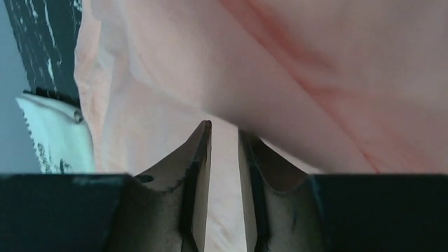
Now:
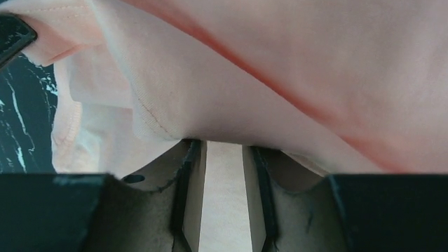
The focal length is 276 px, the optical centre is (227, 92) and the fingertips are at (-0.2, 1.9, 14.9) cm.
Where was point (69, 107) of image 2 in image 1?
[91, 24]
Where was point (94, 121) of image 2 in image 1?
[112, 40]
